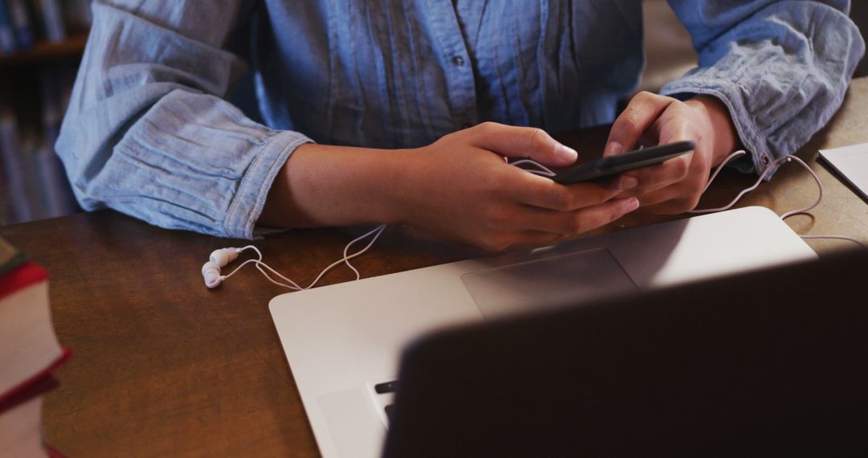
Prompt: The laptop trackpad — how long is it in centimetres?
Response: 11.8 centimeters

Prompt: If I'm looking through this camera, how far away is the black smartphone in centimetres?
Response: 82.6 centimeters

Prompt: In the actual world, the black smartphone at <620, 163> is how far from the laptop trackpad at <548, 283> in centimetres?
Response: 13.1 centimeters

